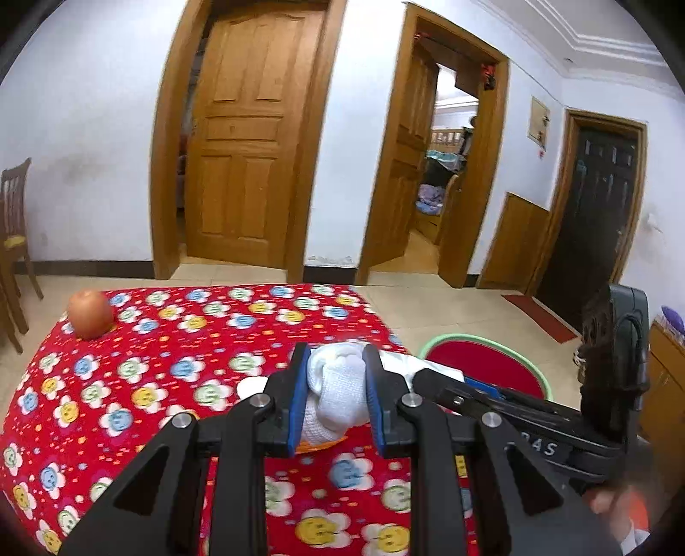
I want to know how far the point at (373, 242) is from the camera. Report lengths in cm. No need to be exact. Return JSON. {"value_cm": 169}
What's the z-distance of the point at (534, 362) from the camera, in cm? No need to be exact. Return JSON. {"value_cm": 124}
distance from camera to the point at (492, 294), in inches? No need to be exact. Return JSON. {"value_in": 81}
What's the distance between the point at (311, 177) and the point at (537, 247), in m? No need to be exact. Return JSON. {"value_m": 2.24}
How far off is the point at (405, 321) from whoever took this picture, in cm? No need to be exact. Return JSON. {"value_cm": 148}
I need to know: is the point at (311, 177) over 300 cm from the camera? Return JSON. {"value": false}
